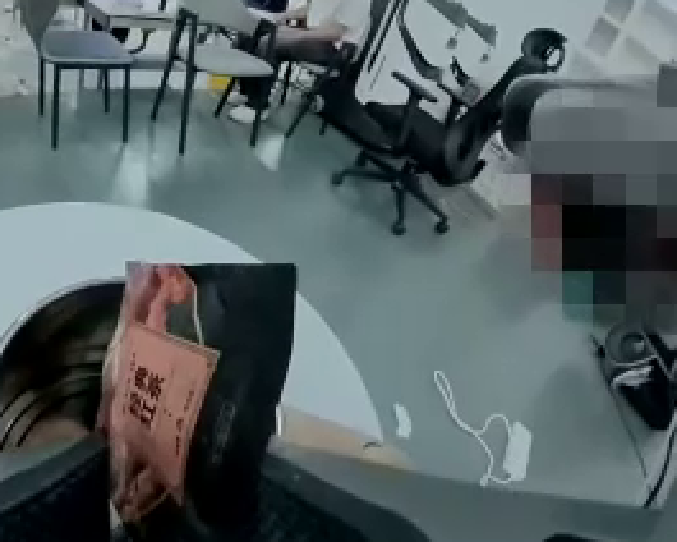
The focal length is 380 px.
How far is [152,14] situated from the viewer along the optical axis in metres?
1.85

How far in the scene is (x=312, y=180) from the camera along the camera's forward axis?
2.18 m

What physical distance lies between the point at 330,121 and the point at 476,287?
1.54 meters

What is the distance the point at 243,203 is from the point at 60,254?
1.46m

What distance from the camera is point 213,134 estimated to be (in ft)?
6.87

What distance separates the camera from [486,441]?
1497 millimetres

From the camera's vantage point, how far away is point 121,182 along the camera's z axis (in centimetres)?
144.1

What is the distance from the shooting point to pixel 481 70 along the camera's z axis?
3.10 m

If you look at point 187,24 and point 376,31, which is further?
point 376,31

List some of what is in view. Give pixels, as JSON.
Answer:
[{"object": "tea bag", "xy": [192, 392]}]

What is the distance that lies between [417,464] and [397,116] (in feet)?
5.21

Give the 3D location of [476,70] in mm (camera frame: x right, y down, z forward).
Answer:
(1205, -1544, 3102)

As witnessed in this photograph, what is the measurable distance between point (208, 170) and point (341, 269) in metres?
0.81

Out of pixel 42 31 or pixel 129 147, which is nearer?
pixel 42 31

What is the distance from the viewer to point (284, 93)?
9.328 feet

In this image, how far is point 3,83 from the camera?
154.9 cm

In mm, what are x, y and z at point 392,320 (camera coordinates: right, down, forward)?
(220, 201, 1677)
